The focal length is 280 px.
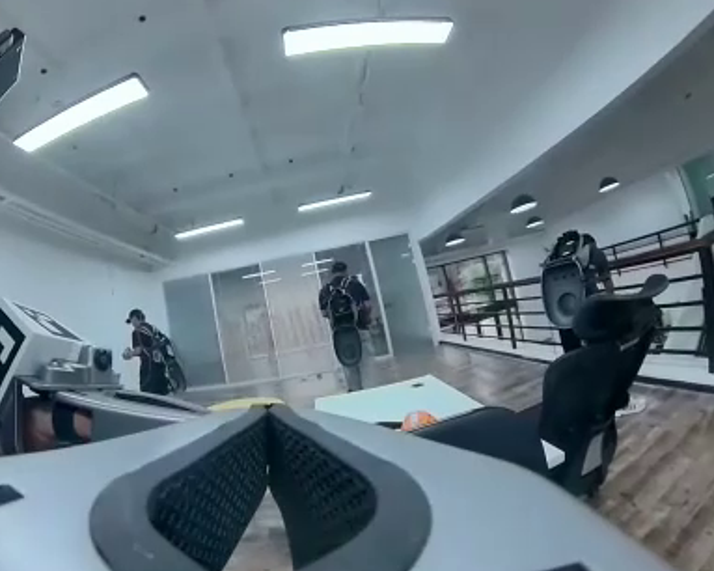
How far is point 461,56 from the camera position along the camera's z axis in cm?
266.5

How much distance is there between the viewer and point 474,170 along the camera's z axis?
12.325 ft

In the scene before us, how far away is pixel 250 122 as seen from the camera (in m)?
2.95

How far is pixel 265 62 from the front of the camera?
2.19m

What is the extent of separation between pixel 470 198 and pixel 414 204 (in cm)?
154.1

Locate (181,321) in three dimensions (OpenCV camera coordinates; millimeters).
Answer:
(-3370, 780, 4781)

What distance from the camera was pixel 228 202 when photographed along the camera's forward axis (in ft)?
15.35

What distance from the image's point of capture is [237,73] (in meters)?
2.20

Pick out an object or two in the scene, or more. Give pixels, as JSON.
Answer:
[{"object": "black office chair", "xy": [606, 348]}]

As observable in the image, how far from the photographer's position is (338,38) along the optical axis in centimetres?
144.0

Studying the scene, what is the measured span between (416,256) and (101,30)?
542.8cm

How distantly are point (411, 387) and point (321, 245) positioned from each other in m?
4.12

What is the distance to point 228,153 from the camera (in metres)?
3.38

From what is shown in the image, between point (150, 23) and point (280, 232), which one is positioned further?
point (280, 232)

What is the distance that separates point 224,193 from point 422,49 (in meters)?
3.65

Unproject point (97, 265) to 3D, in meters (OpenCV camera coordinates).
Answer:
(-4.058, -0.258, 3.234)

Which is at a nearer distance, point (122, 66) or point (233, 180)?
point (122, 66)

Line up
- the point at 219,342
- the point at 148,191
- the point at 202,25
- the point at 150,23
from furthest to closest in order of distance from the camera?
the point at 219,342
the point at 148,191
the point at 202,25
the point at 150,23
